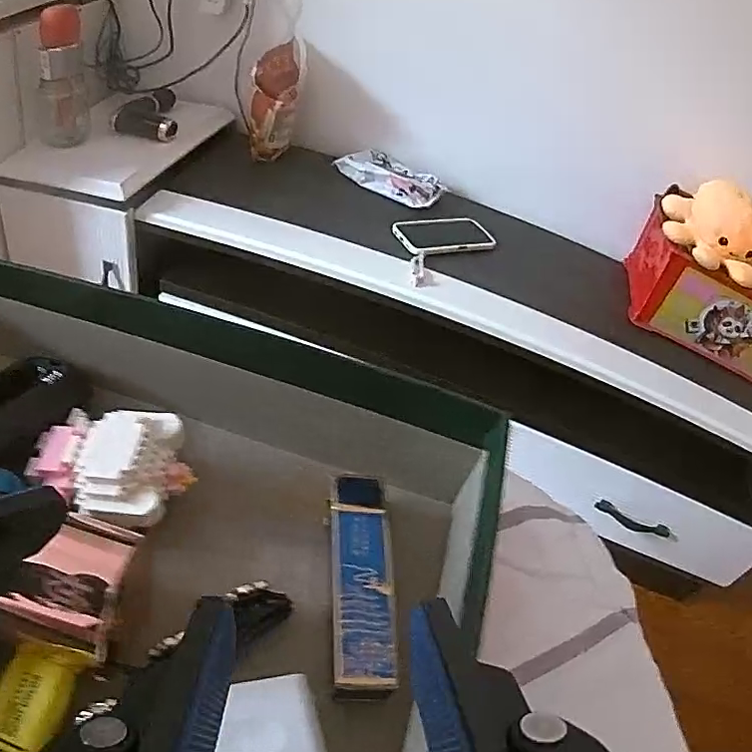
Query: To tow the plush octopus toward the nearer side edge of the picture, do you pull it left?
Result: no
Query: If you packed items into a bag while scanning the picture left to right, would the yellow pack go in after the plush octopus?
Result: no
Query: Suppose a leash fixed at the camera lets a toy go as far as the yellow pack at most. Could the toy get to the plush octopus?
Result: no
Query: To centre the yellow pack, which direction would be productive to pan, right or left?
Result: left
